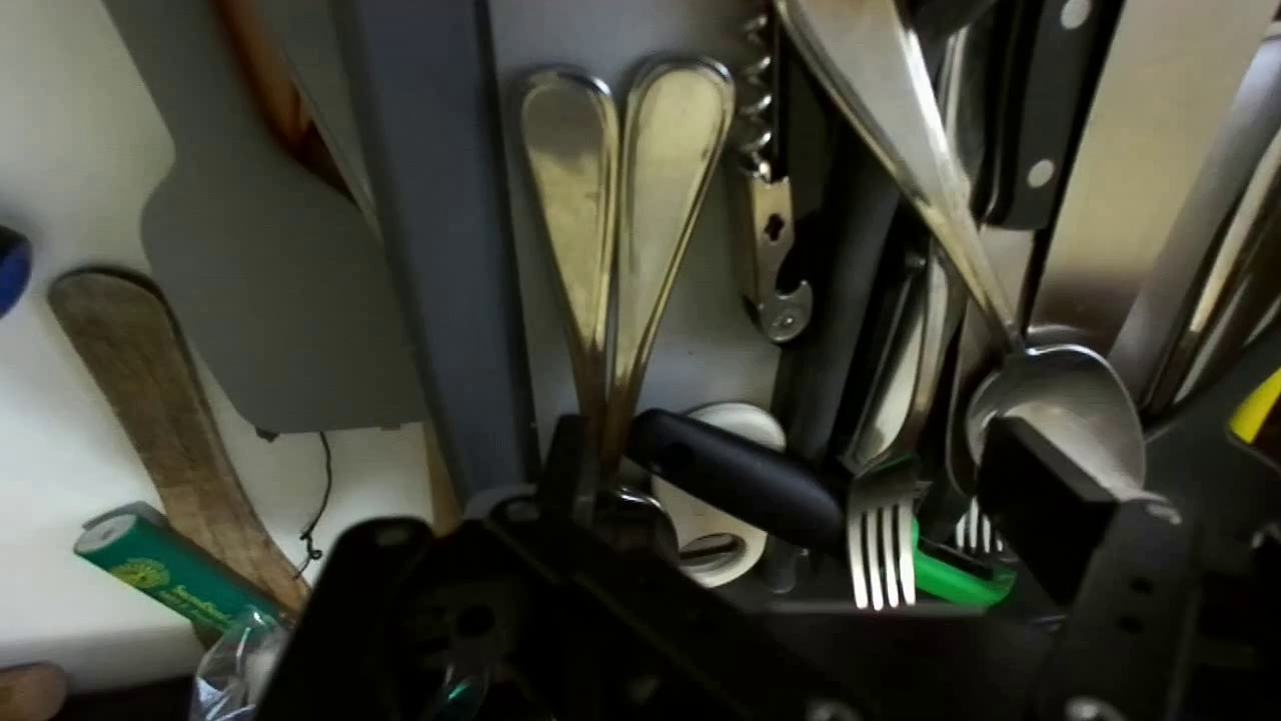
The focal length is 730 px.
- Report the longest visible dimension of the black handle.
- 7.9 cm
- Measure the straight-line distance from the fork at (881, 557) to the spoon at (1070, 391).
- 8.2 cm
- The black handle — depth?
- 23.4 cm
